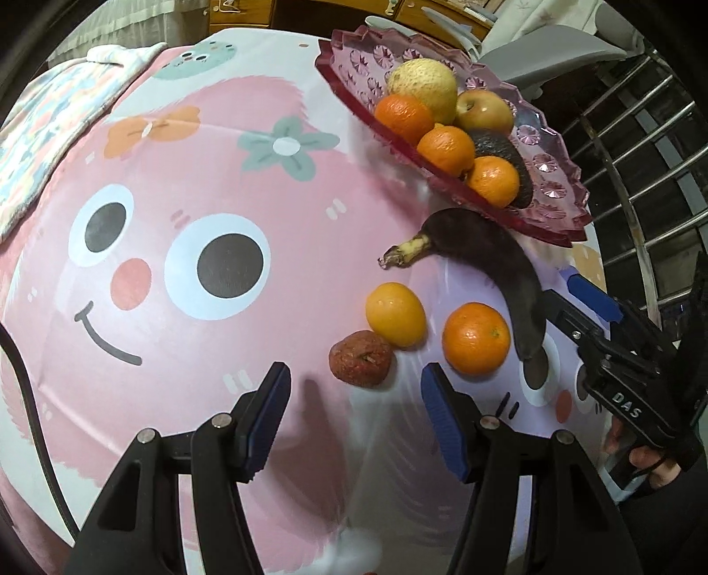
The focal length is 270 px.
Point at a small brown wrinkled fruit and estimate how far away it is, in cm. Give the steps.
Location: (360, 359)
Opposite edges: (333, 345), (390, 370)
Apparent span = √((390 − 333)² + (370 − 345)²) = 62 px
Actual span ≈ 3.2 cm
Depth = focal length × actual span ÷ apparent span = 270 × 3.2 ÷ 62 = 13.9 cm
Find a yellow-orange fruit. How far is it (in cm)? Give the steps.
Location: (395, 314)
Opposite edges: (380, 335), (418, 297)
Apparent span = √((418 − 380)² + (335 − 297)²) = 54 px
Actual span ≈ 2.9 cm
Depth = focal length × actual span ÷ apparent span = 270 × 2.9 ÷ 54 = 14.5 cm
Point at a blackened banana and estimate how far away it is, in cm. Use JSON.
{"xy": [500, 265], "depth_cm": 17.9}
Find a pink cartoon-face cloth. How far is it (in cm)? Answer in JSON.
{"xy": [213, 248], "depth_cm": 15.0}
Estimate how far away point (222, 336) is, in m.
0.139
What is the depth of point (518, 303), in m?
0.179
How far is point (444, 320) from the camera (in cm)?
17.7
